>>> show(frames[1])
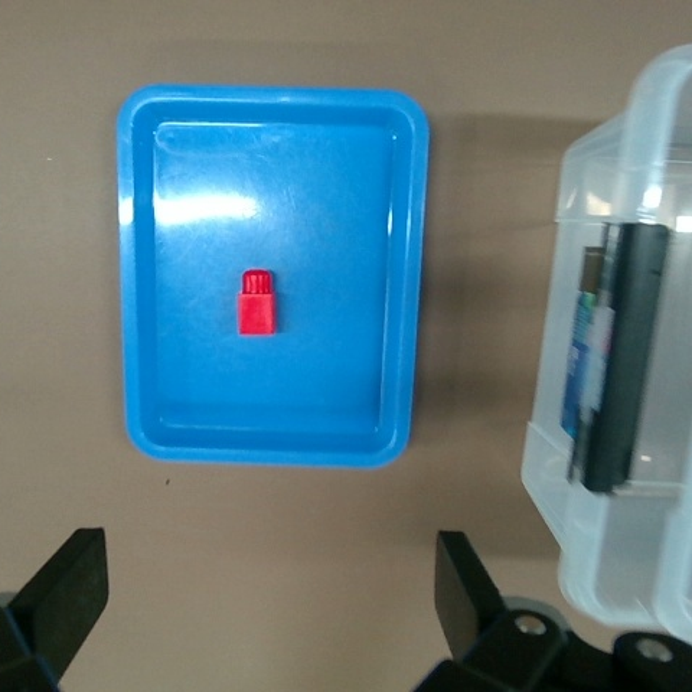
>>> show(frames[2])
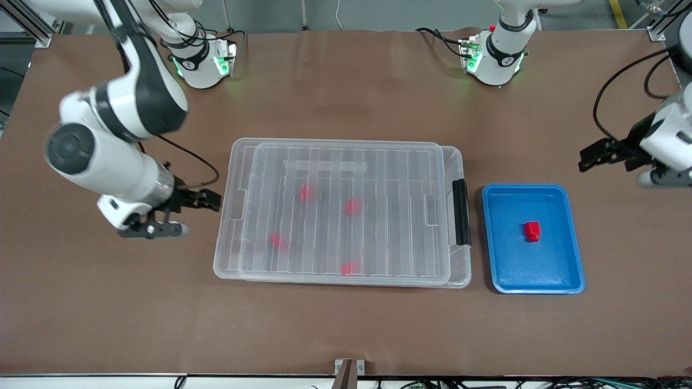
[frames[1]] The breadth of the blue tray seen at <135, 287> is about 265mm.
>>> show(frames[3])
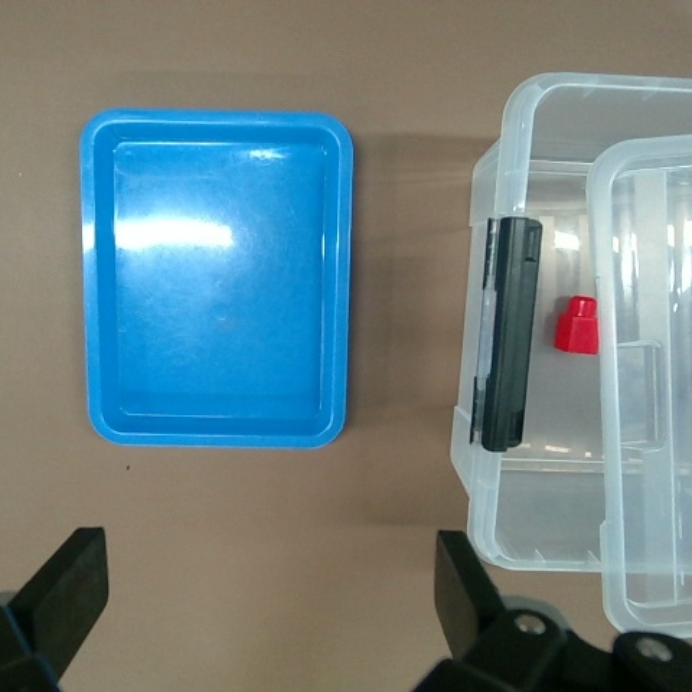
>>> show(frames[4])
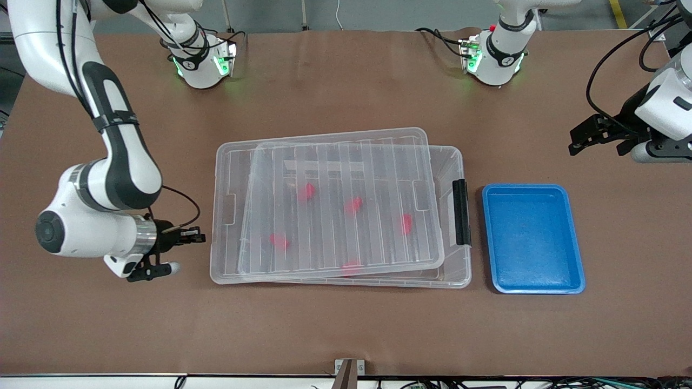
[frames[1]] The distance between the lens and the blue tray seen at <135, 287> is 499mm.
